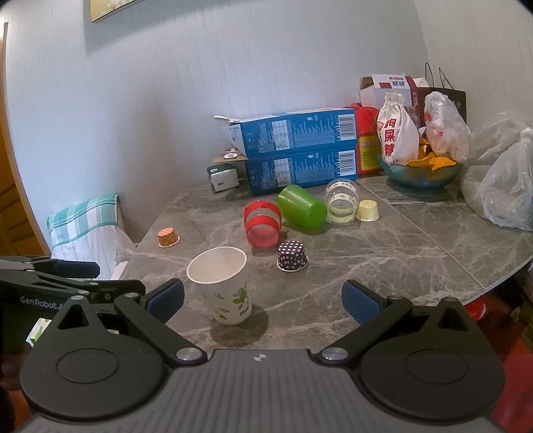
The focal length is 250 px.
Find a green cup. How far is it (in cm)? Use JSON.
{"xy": [300, 208], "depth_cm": 44.8}
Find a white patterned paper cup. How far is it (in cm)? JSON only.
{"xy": [217, 271], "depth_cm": 30.5}
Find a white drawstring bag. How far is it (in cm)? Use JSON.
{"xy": [396, 130], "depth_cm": 50.5}
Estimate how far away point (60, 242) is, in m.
0.849
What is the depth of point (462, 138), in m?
0.410
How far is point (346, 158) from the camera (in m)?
0.652
